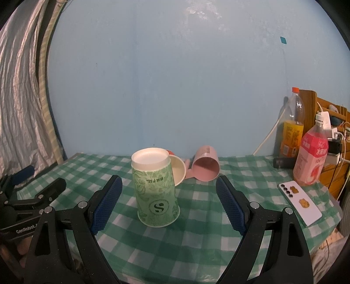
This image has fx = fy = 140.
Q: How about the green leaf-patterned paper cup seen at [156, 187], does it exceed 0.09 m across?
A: nope
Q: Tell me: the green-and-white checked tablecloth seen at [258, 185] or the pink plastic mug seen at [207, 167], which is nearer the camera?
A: green-and-white checked tablecloth
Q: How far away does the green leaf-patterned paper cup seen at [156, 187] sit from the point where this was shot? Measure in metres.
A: 0.187
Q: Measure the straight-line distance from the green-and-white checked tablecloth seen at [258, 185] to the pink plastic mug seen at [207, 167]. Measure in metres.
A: 0.160
